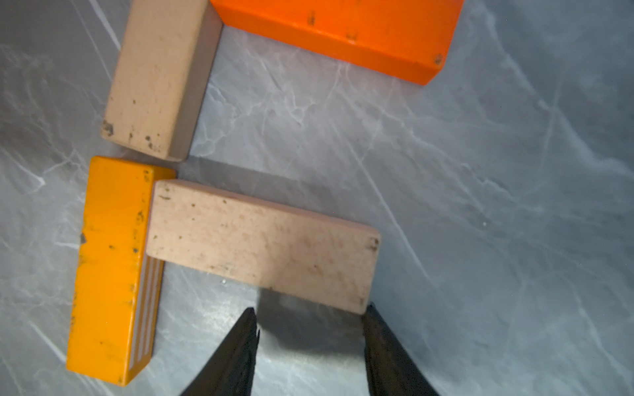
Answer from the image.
Operator: Is the orange block seen at (393, 37) rightward of where the gripper currently is?
1) No 2) Yes
Robot: 2
Operator: Report the horizontal and vertical correction that brings the gripper in line with the yellow-orange block seen at (117, 282).
1) 79 mm left; 17 mm up 2) 79 mm right; 17 mm up
Robot: 1
Operator: For the tool to point directly at the orange block seen at (393, 37), does it move up or down in the camera picture?
1) down 2) up
Robot: 2
Operator: How far away from the fingertips is the wooden block seen at (296, 252)?
1) 75 mm 2) 50 mm 3) 114 mm 4) 33 mm
Robot: 4
